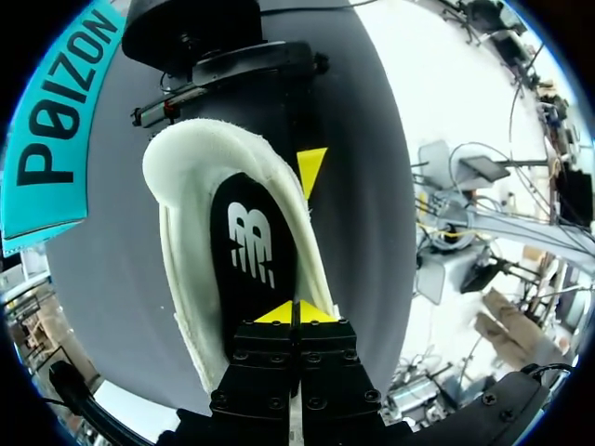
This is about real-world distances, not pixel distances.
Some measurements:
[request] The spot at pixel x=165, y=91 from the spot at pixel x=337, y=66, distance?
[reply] Going straight from the spot at pixel x=165, y=91 to the spot at pixel x=337, y=66 covers 6.4 inches.
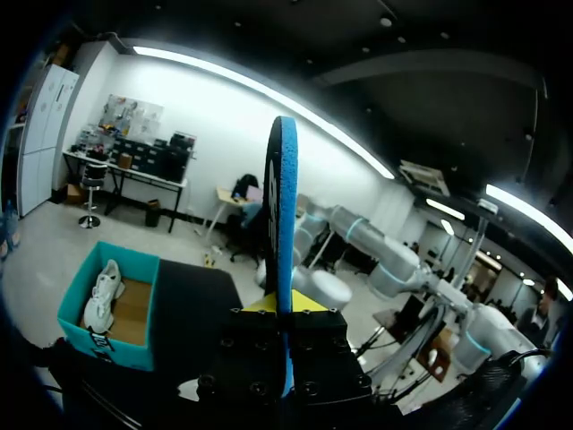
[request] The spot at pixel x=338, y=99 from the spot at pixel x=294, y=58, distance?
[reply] Going straight from the spot at pixel x=338, y=99 to the spot at pixel x=294, y=58 covers 43.5 inches.
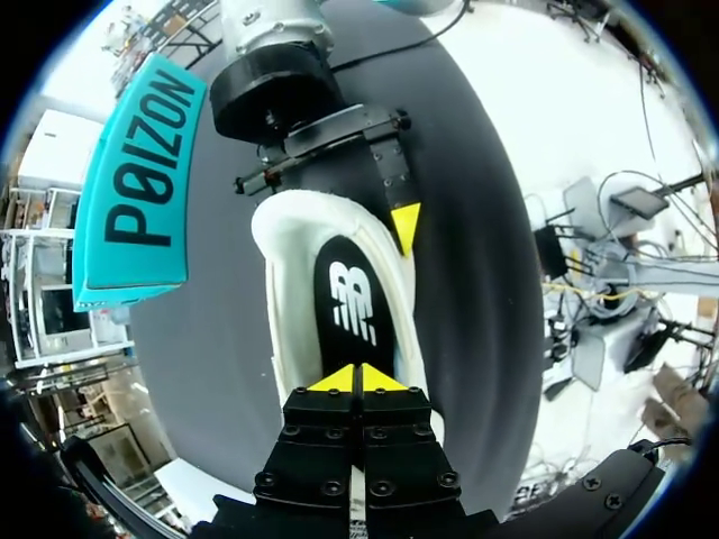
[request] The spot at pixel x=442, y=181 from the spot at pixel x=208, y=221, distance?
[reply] Going straight from the spot at pixel x=442, y=181 to the spot at pixel x=208, y=221 covers 10.7 inches.
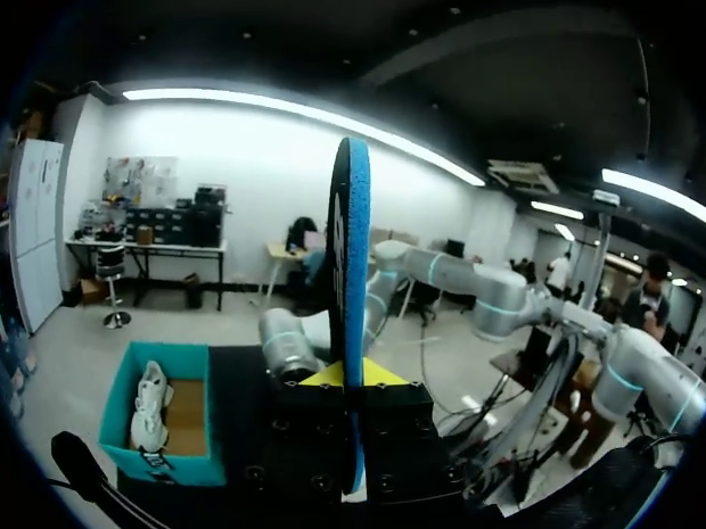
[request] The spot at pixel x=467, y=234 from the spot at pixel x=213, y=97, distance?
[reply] Going straight from the spot at pixel x=467, y=234 to the spot at pixel x=213, y=97 covers 197.6 inches.
